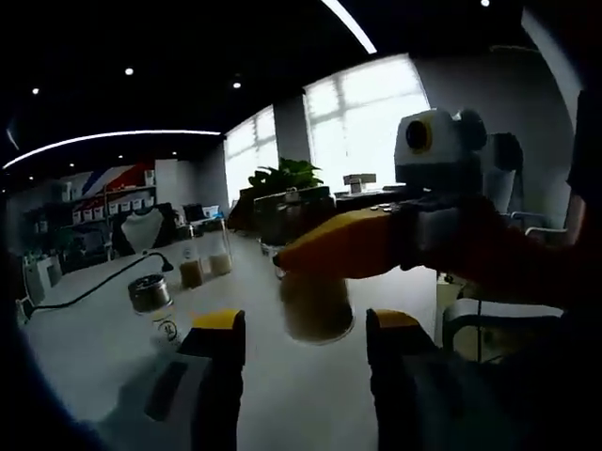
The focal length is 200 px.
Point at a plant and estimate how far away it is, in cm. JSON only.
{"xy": [293, 174], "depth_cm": 93.8}
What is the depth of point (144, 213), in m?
0.90
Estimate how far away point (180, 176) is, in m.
4.30
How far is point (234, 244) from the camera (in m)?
0.75
